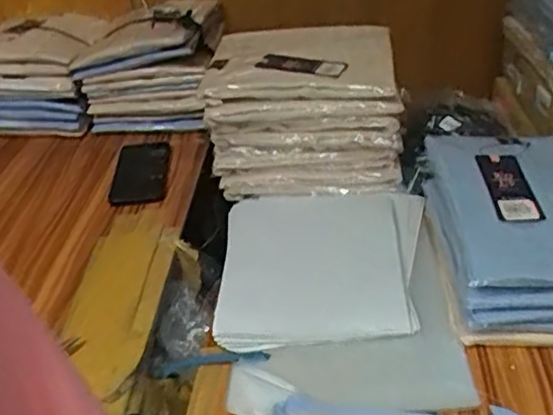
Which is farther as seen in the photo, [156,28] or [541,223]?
[156,28]

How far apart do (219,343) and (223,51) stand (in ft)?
1.503

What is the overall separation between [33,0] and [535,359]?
1.132m

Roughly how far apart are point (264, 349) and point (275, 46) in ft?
1.461

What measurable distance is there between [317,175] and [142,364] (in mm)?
369

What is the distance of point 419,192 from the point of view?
0.886 m

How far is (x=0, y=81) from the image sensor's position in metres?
1.110

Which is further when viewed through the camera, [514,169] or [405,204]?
[405,204]

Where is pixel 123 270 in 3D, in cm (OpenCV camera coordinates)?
(-20.2, 8.3, 84.6)

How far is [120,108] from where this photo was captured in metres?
1.115

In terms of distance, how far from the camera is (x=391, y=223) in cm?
83.3

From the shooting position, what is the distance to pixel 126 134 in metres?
1.121

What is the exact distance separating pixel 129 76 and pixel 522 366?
78.7 centimetres

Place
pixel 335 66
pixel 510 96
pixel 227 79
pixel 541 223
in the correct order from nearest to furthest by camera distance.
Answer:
pixel 541 223 → pixel 335 66 → pixel 227 79 → pixel 510 96

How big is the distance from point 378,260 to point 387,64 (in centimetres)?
26.6

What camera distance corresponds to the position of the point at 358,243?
875mm

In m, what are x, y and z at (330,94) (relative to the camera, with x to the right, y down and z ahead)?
(0.069, -0.143, 0.815)

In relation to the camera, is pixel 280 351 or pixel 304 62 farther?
pixel 304 62

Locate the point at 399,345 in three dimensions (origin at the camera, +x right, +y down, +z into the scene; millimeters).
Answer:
(125, 140, 651)

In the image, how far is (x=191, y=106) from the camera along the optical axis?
104.4 centimetres

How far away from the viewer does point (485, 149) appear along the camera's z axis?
2.482 ft

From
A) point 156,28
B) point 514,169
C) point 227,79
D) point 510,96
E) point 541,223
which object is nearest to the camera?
point 541,223

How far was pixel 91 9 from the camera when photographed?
4.087 feet
